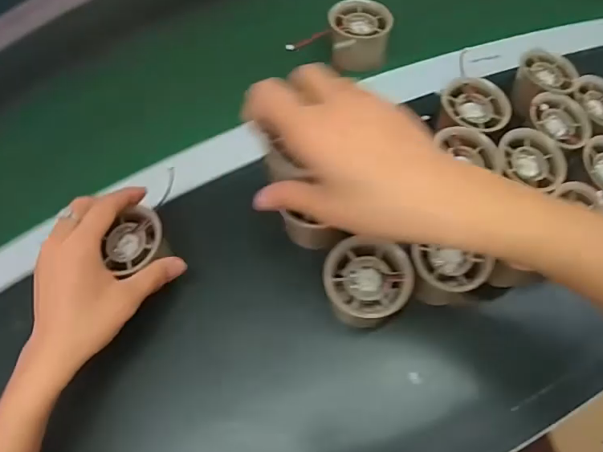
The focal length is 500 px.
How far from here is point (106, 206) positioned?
1.042 ft

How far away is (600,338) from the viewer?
1.142 ft

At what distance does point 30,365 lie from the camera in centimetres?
27.9

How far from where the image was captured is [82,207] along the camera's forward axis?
1.047 feet

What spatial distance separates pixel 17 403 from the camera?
26.6cm

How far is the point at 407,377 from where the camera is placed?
34.8cm

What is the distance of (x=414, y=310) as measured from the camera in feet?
1.210

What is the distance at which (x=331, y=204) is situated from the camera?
257 mm

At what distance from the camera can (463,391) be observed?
34.1 cm
